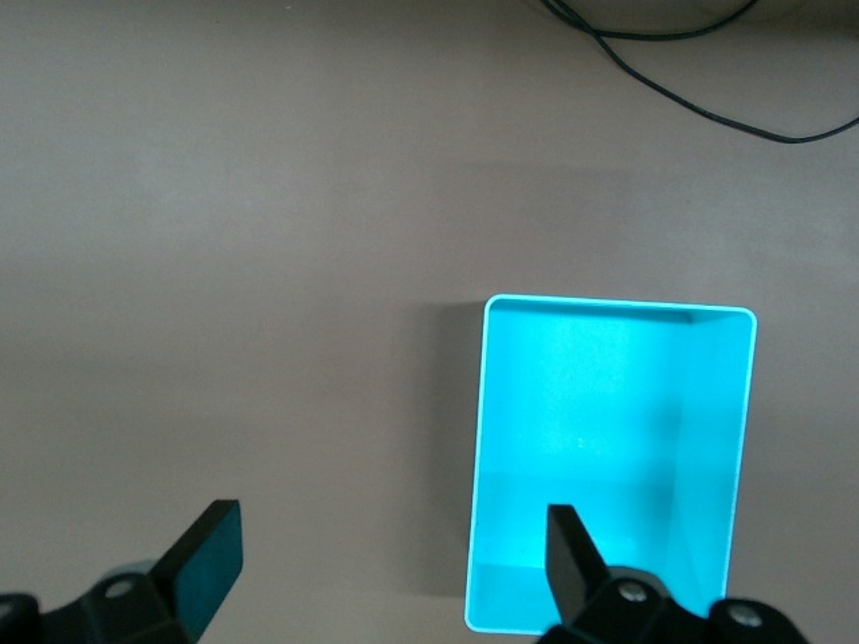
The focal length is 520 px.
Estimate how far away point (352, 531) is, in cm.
56.8
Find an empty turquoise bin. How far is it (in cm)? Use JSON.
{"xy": [611, 443], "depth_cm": 55.5}
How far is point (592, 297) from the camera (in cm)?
53.2
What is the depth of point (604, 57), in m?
0.512
